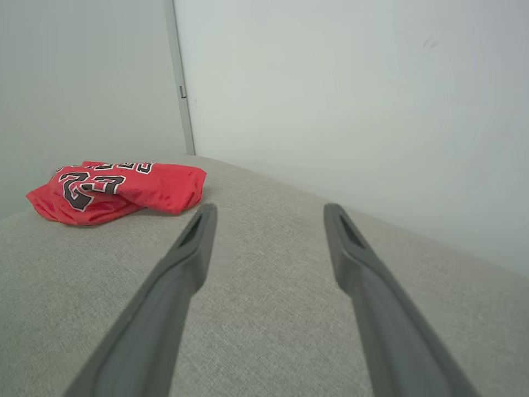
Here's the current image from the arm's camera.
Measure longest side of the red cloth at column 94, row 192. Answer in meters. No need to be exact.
0.28m
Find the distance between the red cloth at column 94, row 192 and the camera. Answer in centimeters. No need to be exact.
37cm
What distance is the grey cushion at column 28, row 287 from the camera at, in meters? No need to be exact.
0.29m
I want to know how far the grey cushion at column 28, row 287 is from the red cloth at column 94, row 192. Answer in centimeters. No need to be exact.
14cm
